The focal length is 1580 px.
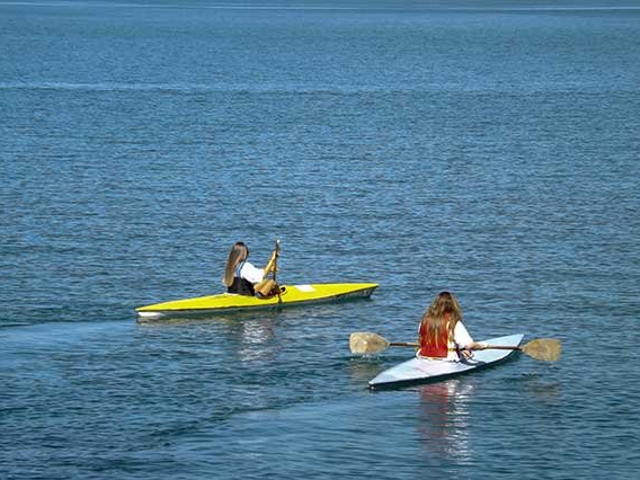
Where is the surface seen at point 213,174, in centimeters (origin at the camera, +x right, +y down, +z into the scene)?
(-457, -283, 6758)

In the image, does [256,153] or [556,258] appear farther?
[256,153]

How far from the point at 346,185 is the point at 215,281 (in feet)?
66.0

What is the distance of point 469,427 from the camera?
31312 mm

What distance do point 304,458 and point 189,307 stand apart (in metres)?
10.2

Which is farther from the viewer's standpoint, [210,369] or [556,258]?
[556,258]

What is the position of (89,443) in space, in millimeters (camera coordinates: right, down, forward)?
(-4442, 3921, 30332)

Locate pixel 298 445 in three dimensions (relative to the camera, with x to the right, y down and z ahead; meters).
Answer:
(-0.42, 3.95, 30.25)

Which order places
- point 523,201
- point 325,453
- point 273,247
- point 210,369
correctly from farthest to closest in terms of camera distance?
1. point 523,201
2. point 273,247
3. point 210,369
4. point 325,453

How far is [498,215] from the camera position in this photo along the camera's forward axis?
5675cm

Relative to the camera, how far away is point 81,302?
41.3m

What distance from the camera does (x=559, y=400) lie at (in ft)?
109

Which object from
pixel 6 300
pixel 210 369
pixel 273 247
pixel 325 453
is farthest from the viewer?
pixel 273 247

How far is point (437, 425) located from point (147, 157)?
1713 inches

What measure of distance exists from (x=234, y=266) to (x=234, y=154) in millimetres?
35467

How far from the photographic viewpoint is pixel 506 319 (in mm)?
40331

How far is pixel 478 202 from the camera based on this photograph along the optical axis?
59688 millimetres

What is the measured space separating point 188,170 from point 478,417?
38.3 metres

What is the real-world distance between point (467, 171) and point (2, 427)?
1571 inches

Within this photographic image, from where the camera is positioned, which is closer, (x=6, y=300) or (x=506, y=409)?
(x=506, y=409)

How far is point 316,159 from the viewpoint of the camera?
7306 centimetres

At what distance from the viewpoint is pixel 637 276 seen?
45688mm

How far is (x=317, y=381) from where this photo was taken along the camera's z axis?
1351 inches
